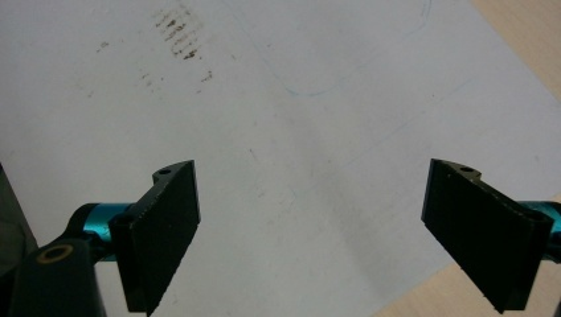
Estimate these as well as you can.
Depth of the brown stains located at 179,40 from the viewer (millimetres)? ~311 millimetres.
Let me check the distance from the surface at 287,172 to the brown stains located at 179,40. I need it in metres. ~0.19 metres.
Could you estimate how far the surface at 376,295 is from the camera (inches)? ~10 inches.
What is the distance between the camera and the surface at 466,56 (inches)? ~11 inches.
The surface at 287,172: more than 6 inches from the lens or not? Yep.
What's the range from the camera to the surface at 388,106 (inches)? ~11 inches.
